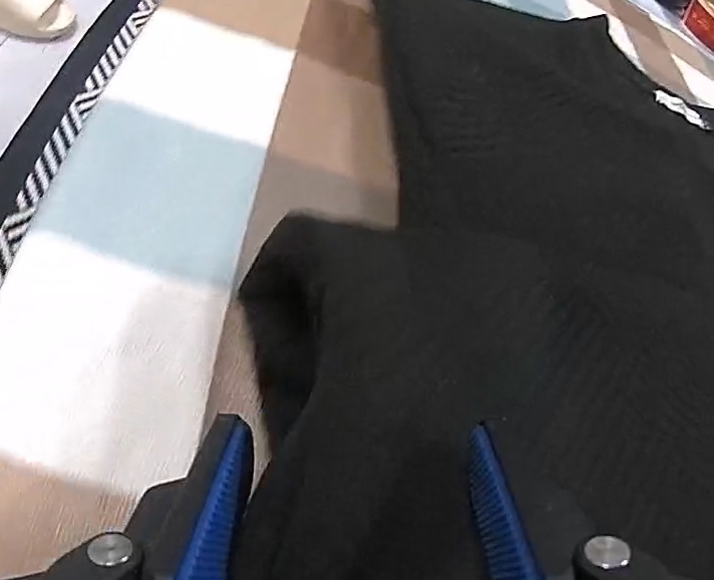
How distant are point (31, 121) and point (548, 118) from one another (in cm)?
79.0

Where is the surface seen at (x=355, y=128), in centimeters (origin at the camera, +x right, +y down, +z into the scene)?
(-0.1, -6.9, 25.8)

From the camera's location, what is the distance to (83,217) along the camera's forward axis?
0.183 meters

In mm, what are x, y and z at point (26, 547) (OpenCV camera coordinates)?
(-81, 63, 126)

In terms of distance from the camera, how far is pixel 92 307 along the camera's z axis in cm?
16.8

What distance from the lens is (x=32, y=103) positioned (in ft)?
2.695

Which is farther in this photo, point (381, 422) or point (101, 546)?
point (381, 422)

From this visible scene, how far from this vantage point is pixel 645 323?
0.747ft

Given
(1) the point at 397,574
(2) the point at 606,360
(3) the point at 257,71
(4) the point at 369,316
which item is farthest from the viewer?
(3) the point at 257,71

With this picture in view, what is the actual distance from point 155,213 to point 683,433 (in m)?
0.204

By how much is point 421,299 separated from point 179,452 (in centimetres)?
8.3

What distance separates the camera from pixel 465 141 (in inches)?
10.35

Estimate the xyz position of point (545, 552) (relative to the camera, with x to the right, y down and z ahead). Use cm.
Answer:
(2.7, 3.8, 8.0)

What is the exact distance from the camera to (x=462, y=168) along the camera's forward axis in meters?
0.255

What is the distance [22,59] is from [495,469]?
1035 mm

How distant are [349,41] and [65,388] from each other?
0.223m

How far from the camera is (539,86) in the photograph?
1.036ft

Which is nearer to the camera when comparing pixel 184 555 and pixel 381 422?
pixel 184 555

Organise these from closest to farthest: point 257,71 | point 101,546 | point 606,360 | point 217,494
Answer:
point 101,546, point 217,494, point 606,360, point 257,71

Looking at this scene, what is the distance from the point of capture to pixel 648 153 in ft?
1.094

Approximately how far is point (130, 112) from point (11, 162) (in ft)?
2.247

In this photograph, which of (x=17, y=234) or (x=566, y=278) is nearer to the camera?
(x=566, y=278)

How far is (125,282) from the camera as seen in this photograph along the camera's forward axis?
0.582ft
